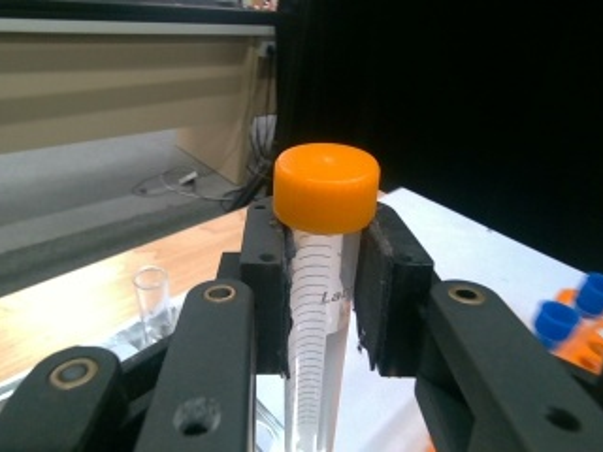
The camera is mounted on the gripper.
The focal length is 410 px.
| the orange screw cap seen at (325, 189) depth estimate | 86 millimeters |
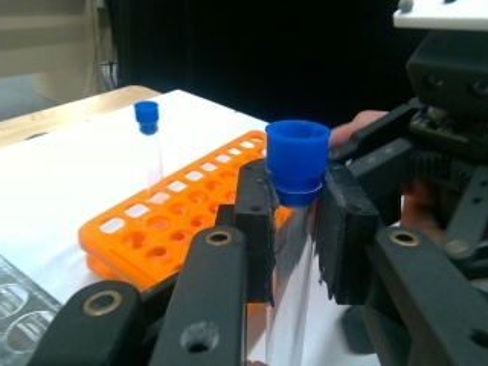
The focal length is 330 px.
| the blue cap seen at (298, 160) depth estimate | 90 millimeters |
